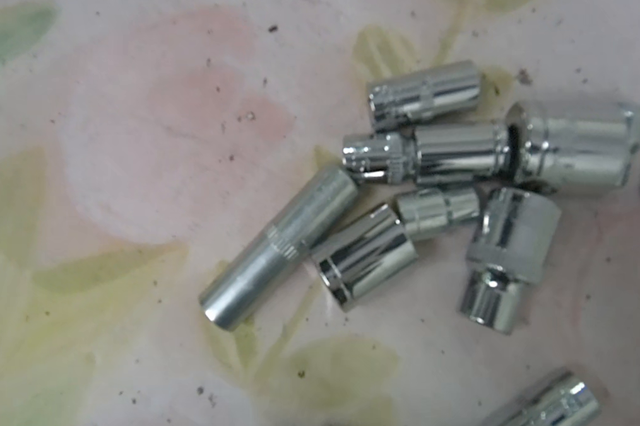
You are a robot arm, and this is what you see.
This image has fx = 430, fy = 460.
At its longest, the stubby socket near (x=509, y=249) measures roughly 2.9 cm.
